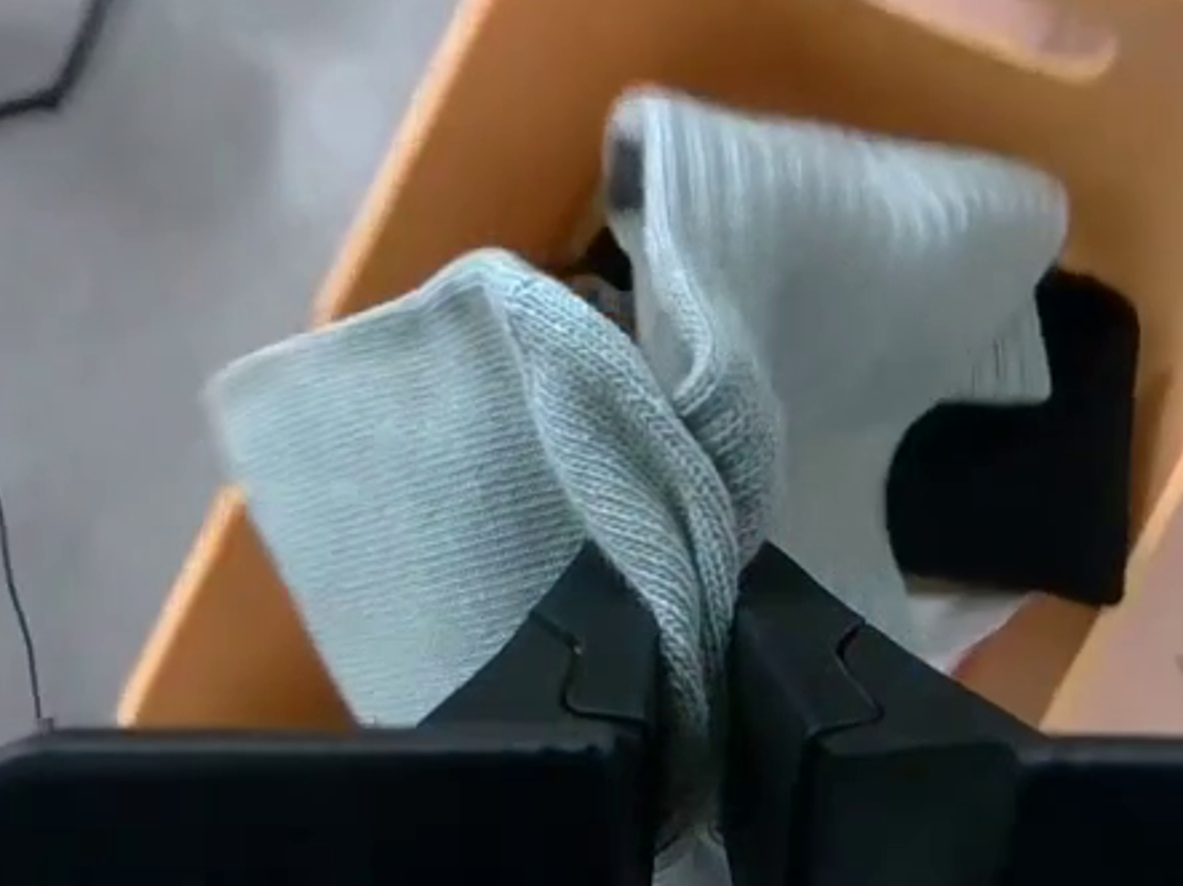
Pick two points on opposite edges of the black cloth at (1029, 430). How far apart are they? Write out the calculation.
True span: about 3.5 cm
Opposite edges: (923, 417), (1130, 444)
Span in pixels = sqrt((1130 - 923)^2 + (444 - 417)^2) = 209 px
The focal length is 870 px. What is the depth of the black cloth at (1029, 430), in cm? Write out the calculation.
Depth = focal length * true span / span in pixels = 870 * 3.5 / 209 = 14.6 cm
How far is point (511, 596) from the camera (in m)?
0.11
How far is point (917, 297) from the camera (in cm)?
13.1
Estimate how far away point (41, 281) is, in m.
1.21
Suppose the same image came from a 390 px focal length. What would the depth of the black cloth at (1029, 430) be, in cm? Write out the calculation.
Depth = focal length * true span / span in pixels = 390 * 3.5 / 209 = 6.5 cm
